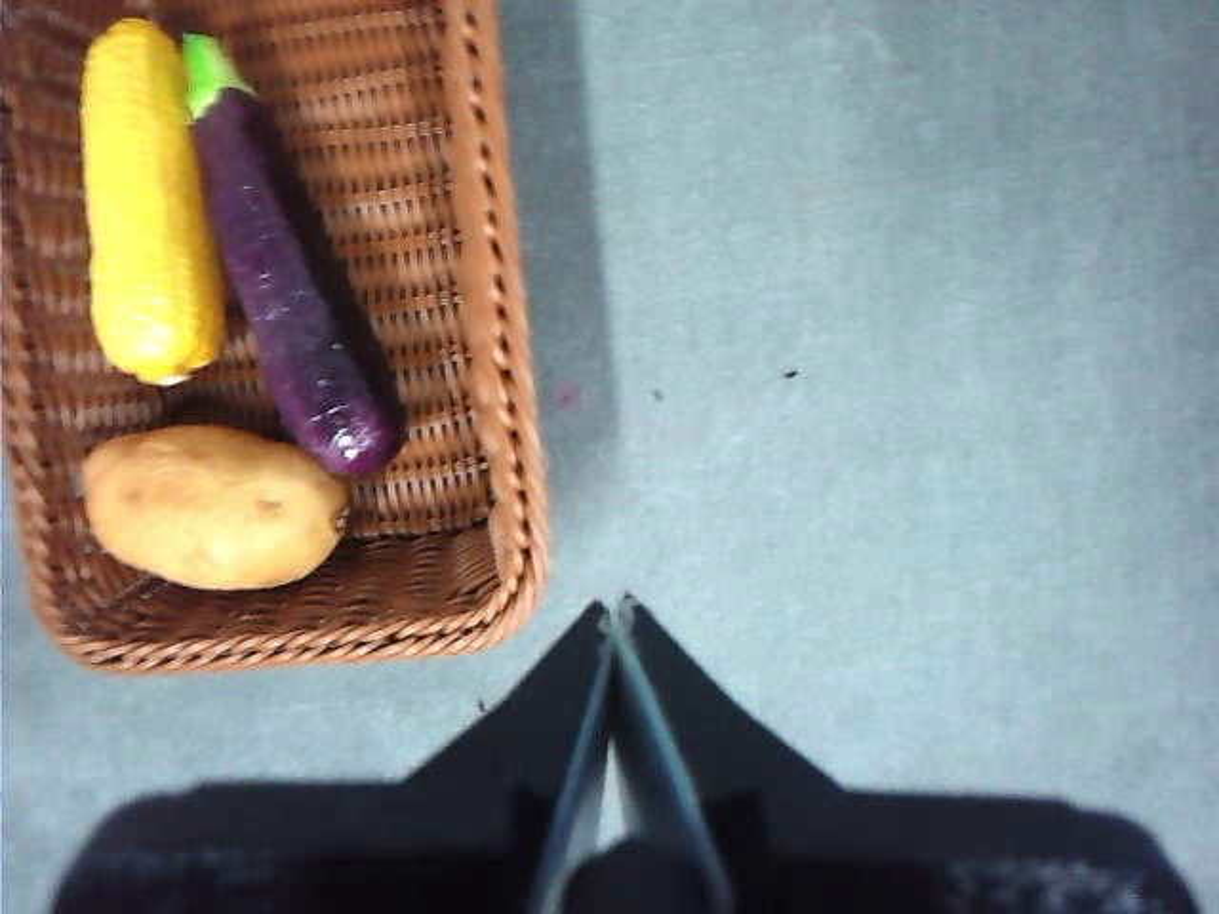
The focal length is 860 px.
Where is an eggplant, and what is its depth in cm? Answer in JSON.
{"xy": [286, 284], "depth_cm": 30.1}
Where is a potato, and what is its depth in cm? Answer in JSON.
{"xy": [214, 505], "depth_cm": 29.8}
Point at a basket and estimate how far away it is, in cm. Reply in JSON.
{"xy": [423, 286], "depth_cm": 34.3}
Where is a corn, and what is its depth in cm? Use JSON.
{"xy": [145, 200], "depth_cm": 29.9}
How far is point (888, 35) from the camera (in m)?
0.324
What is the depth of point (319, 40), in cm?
33.4
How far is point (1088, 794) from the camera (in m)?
0.343
